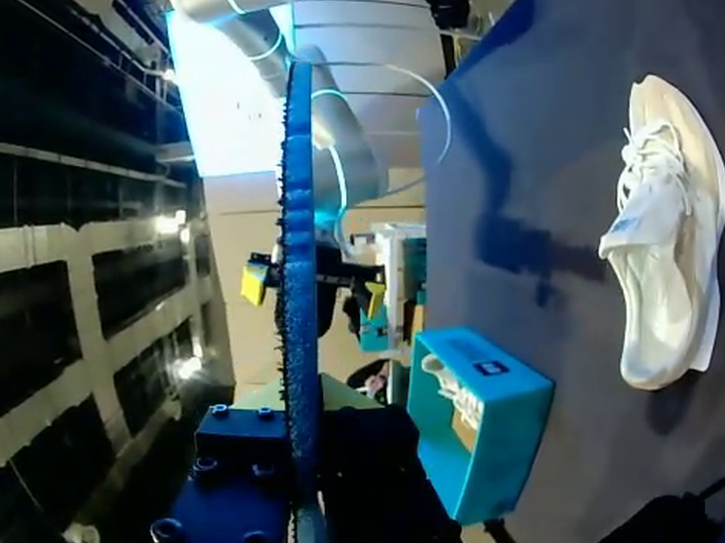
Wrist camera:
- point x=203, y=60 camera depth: 1.25 m
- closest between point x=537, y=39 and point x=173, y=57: point x=537, y=39
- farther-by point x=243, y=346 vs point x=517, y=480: 2.20 m
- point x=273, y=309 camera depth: 2.55 m
